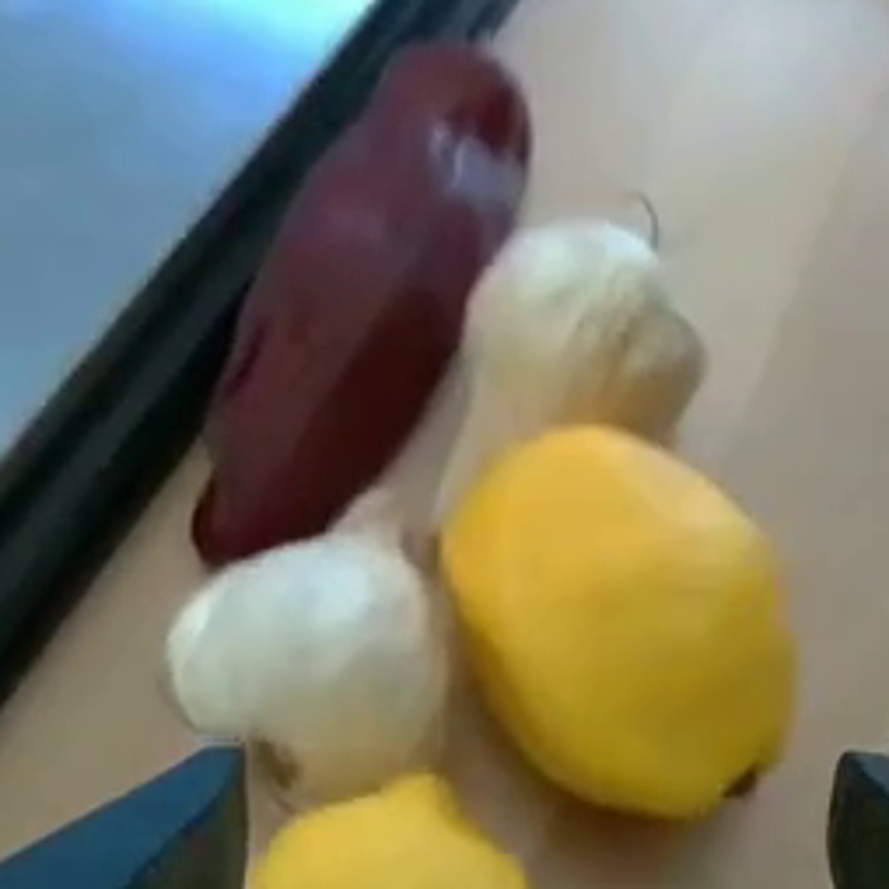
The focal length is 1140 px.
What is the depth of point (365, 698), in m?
0.17
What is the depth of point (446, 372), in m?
0.24
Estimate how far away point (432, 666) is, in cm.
17.3
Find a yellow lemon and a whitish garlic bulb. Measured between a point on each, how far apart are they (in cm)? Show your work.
Yellow lemon: at (614, 568), depth ≈ 16.8 cm
Whitish garlic bulb: at (309, 673), depth ≈ 16.7 cm
Gap in the image plane ≈ 4.8 cm
Depth gap = 16.8 − 16.7 = 0.1 cm
Distance = √(gap in the image plane² + depth gap²) = √(4.8² + 0.1²) = 4.8 cm
